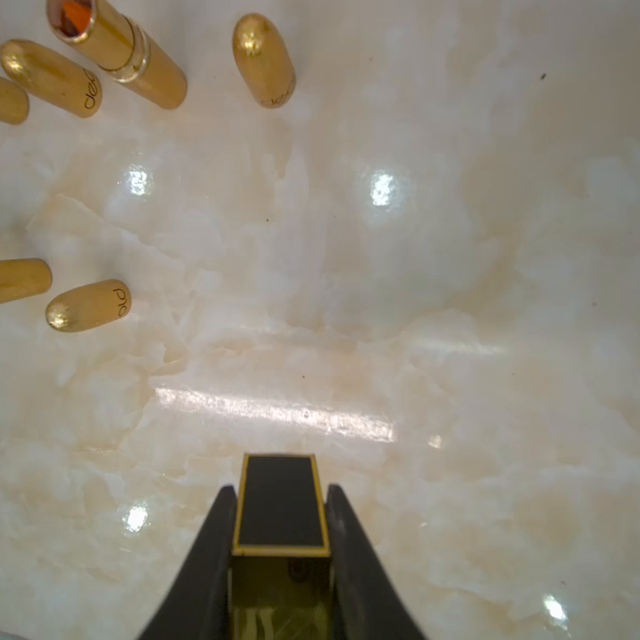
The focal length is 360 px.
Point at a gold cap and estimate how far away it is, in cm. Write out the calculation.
Position in the image: (257, 43)
Endpoints: (239, 70), (287, 50)
Span in the image = √((287 - 239)² + (70 - 50)²) = 52 px
Actual span ≈ 1.8 cm
Depth = focal length · actual span / span in the image = 360 · 1.8 / 52 = 12.5 cm
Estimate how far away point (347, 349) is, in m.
0.17
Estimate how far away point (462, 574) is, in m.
0.18
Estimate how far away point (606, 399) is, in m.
0.15
